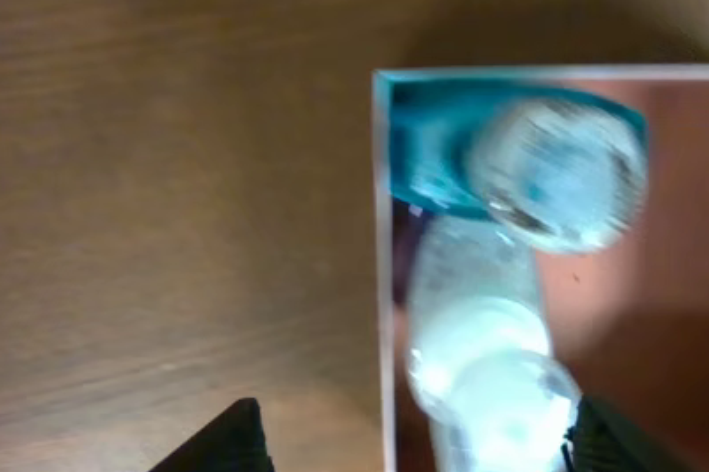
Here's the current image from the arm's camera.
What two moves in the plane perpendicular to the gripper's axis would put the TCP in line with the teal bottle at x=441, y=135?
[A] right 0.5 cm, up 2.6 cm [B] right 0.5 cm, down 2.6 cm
[A] right 0.5 cm, up 2.6 cm
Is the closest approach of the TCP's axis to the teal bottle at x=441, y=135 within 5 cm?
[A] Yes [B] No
[A] Yes
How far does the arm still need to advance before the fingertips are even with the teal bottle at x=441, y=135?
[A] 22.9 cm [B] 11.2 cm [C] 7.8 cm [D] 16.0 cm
[C] 7.8 cm
